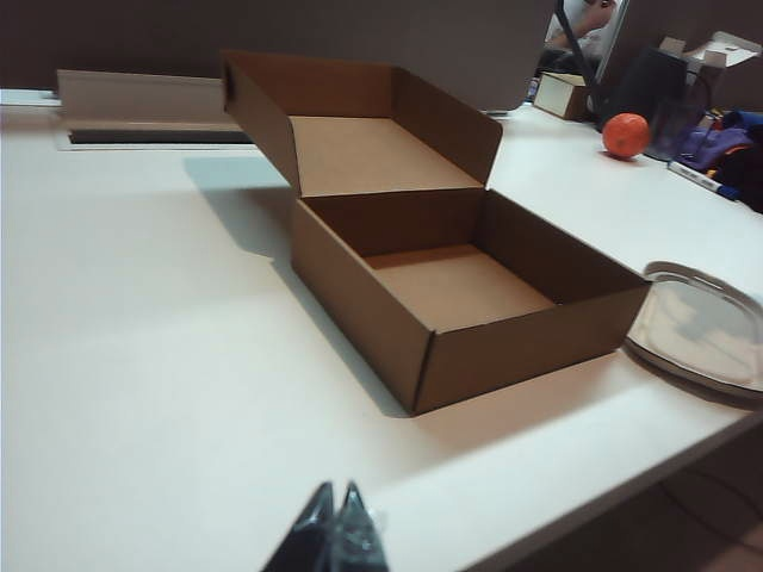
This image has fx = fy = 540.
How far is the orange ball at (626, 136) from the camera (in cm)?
91.1
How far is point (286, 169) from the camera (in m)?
0.430
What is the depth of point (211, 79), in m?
0.683
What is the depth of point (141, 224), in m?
0.467
